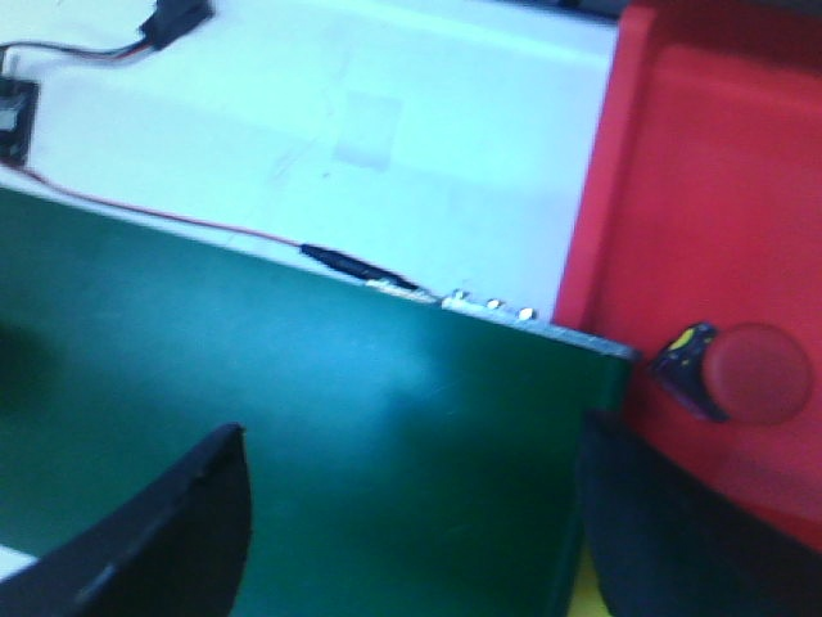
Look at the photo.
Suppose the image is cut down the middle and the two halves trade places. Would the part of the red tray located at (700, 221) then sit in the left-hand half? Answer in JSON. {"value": "yes"}
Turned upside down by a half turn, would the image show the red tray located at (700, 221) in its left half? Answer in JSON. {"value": "yes"}
